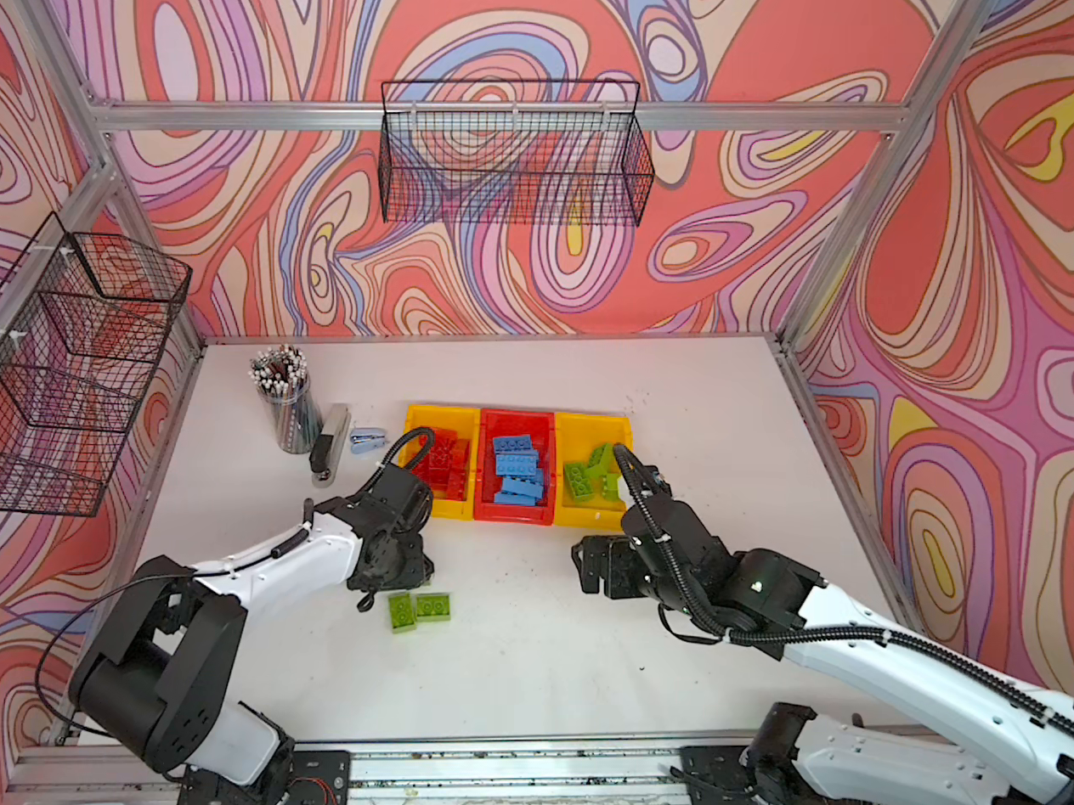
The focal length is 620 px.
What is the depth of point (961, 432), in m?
0.844
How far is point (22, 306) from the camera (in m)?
0.743
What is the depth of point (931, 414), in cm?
90.1
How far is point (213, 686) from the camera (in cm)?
45.8
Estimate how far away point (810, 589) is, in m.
0.534
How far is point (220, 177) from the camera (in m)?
1.025
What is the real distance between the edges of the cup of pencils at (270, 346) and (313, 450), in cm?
18.9
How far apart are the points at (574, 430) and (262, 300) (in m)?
0.656
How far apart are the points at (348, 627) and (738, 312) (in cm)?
95.0
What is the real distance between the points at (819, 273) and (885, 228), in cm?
15.6
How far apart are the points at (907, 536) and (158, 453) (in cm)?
124.8
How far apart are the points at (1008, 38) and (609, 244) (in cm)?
57.5
